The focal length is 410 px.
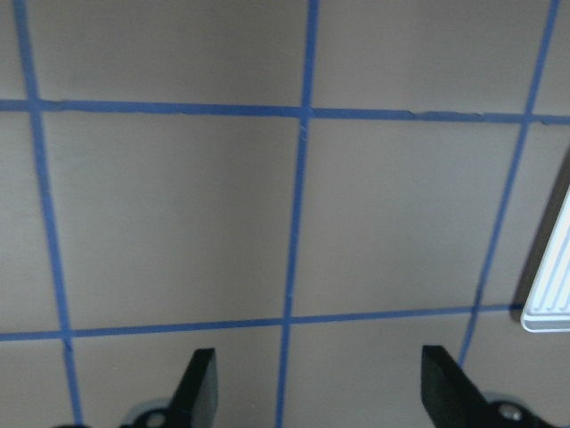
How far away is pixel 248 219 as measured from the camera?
0.429 metres

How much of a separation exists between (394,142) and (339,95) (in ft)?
0.251

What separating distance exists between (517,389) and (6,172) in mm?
688

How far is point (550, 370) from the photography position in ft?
1.931

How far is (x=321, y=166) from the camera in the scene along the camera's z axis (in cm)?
42.0

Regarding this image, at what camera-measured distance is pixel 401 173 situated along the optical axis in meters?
0.437

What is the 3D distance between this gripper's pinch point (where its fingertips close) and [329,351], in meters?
0.370

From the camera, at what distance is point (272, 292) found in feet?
1.530

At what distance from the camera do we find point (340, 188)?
0.432 metres

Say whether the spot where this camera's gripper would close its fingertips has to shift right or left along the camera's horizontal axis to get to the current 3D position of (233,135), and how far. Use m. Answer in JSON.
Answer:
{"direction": "left", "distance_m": 0.062}

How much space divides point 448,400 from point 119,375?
0.446 m

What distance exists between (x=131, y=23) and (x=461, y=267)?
0.432m

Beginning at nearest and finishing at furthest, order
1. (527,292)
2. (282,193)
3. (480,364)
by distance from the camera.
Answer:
(282,193) < (527,292) < (480,364)

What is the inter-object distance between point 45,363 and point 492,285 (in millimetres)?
528

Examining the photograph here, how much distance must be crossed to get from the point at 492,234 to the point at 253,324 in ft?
0.978

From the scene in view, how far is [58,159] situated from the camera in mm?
377

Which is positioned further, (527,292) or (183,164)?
(527,292)

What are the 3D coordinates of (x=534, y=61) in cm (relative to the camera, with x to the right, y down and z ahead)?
(24.9, -15.4, 41.4)

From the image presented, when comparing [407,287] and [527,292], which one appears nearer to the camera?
[407,287]

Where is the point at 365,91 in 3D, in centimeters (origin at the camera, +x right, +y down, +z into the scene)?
(7.6, -11.8, 39.9)

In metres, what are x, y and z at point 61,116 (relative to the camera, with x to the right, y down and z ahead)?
(-0.198, -0.086, 0.364)

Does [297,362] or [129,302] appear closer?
[129,302]

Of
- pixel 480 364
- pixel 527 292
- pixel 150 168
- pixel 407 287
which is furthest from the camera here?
pixel 480 364

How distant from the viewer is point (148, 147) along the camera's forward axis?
0.386m

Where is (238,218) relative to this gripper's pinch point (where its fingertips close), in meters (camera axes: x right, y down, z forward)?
(-0.062, -0.053, 0.267)

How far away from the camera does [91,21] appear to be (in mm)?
341

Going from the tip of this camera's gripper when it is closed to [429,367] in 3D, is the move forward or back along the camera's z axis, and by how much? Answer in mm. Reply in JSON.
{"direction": "back", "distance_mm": 21}
